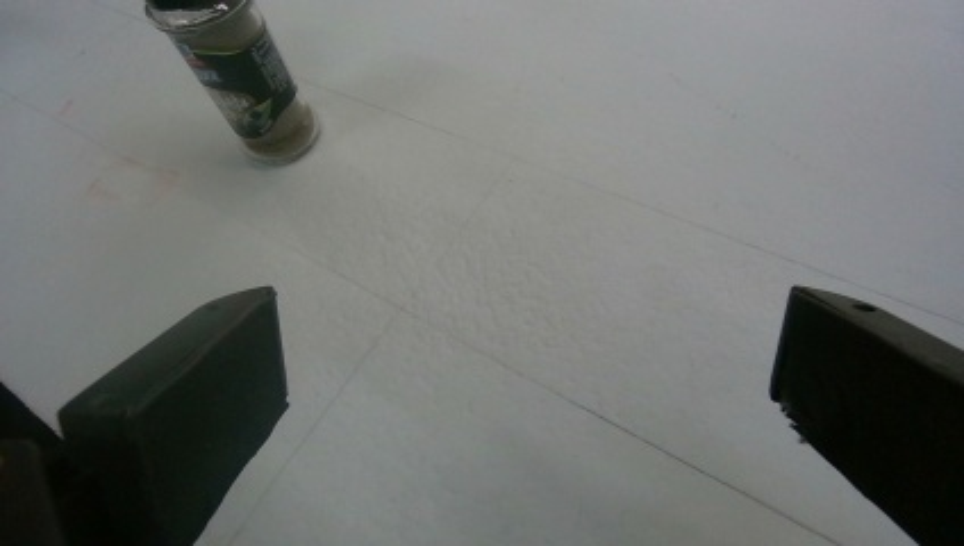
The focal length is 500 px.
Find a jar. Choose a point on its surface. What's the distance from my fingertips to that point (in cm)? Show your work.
Where the fingertips would meet: at (519, 310), depth: about 11.2 cm
Jar: at (239, 87), depth: about 21.0 cm
Ahead = object depth - fingertip depth = 21.0 - 11.2 = 9.8 cm
Right of the fingertips: about -11.2 cm
Down from the fingertips: about -8.8 cm
Straight-line distance = sqrt(ahead^2 + right^2 + down^2) = sqrt(9.8^2 + (-11.2)^2 + (-8.8)^2) = 17.3 cm
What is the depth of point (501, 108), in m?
0.255
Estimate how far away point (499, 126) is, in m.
0.249
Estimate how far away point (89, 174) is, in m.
0.263
